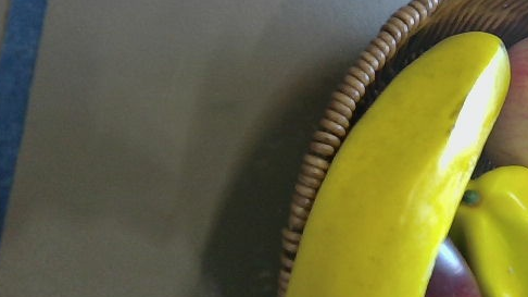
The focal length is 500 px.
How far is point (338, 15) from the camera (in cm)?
21.4
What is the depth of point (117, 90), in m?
0.163
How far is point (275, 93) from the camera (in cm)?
20.0
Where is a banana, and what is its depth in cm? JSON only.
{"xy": [387, 200], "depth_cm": 14.0}
